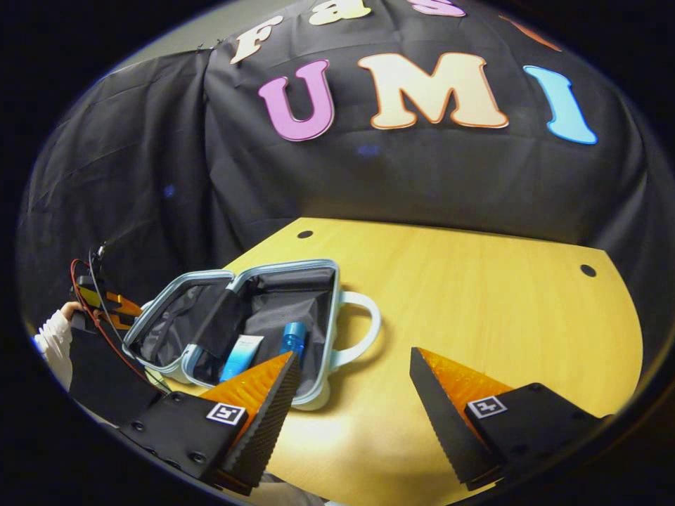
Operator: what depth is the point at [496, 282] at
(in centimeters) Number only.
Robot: 38.7
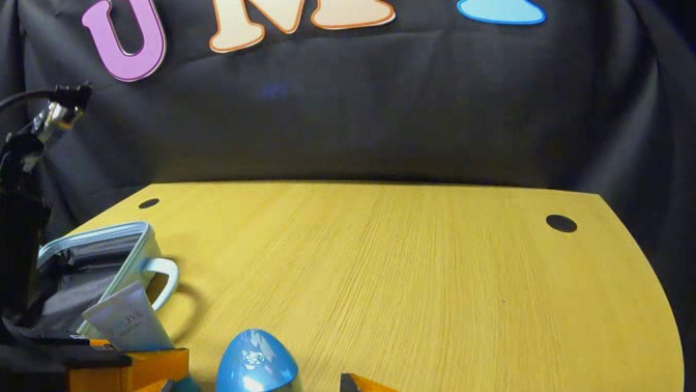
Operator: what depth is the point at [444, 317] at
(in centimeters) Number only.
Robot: 31.7
